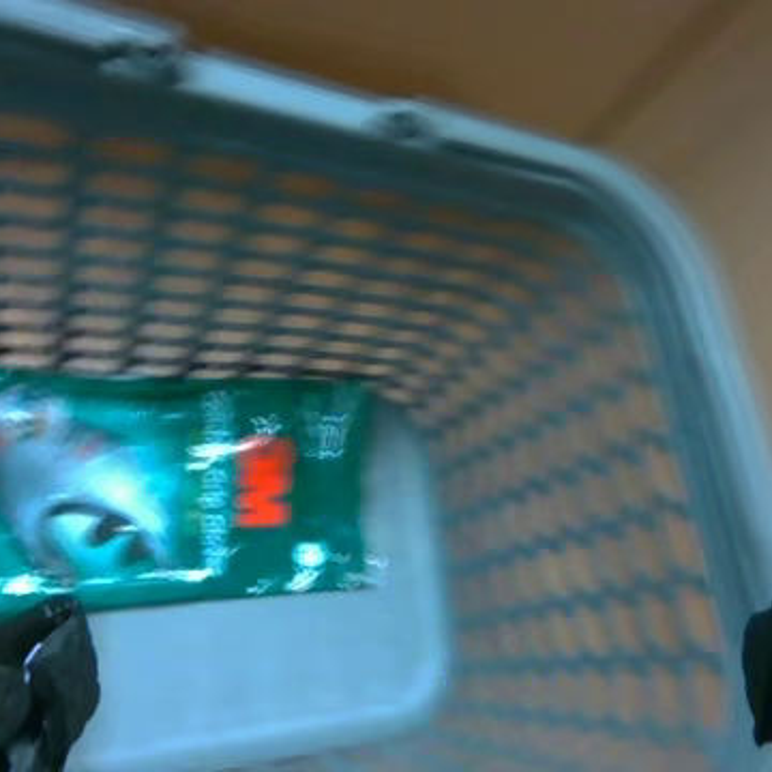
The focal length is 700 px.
- Am I to the right of the basket near column 685, row 387, meaning I should slide left? Answer in JSON.
- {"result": false}
- Tell me how far into the scene the green packet near column 86, row 505 sits, measured from the camera. I need it in cm. Answer in JSON.
- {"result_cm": 38.0}
- The green packet near column 86, row 505, relative to the gripper: left side or right side? Answer in JSON.
- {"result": "left"}
- What depth does the camera see the basket near column 685, row 387 at? I need it in cm. Answer in JSON.
- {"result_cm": 33.6}
